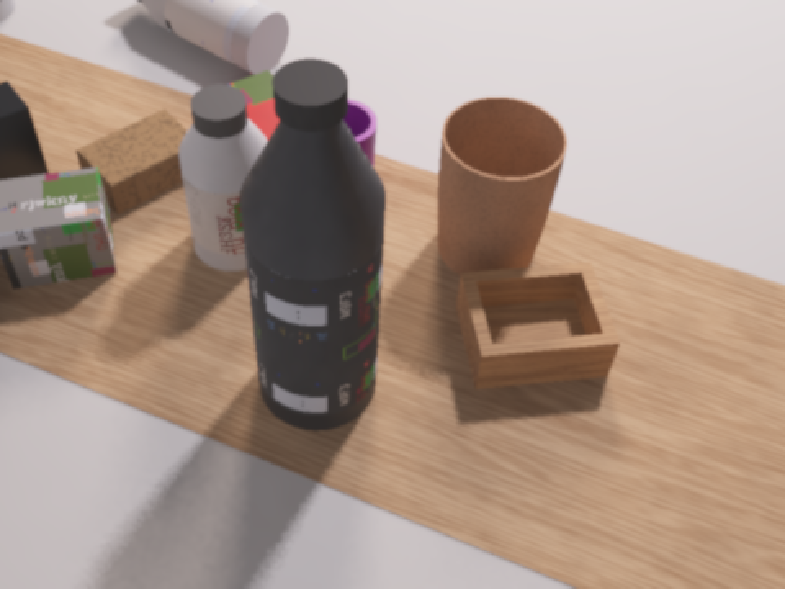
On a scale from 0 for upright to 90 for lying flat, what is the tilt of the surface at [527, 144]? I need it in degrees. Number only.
2
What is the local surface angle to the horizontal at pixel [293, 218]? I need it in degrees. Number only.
65
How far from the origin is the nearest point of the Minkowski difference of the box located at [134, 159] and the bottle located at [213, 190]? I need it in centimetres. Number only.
3.8
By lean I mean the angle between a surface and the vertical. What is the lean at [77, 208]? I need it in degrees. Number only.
90
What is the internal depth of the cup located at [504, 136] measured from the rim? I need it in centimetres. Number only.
8.8
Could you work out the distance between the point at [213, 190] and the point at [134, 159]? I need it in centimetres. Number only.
10.0
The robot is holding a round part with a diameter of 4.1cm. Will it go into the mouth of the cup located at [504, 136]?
Yes.
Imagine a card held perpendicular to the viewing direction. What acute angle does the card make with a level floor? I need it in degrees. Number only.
40
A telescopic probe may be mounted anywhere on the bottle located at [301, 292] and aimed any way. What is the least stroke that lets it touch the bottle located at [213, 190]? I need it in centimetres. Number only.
6.1
